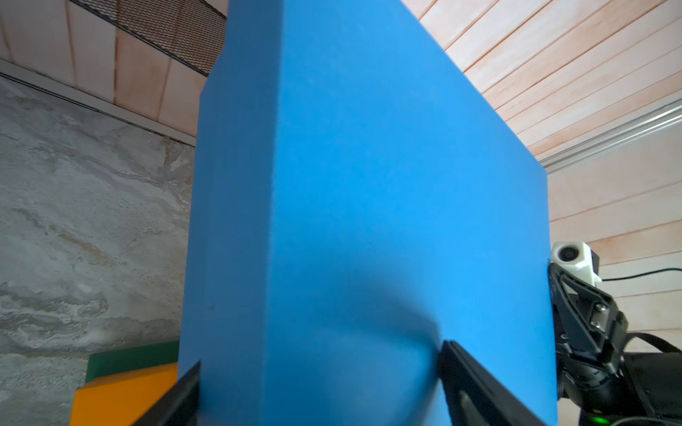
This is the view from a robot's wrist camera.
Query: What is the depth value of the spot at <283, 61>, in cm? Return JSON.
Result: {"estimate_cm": 6.1}
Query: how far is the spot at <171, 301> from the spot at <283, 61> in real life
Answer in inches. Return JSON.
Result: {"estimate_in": 16.9}
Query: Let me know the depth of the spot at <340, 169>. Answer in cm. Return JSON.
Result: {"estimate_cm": 7.0}
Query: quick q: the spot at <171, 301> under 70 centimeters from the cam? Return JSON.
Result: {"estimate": true}
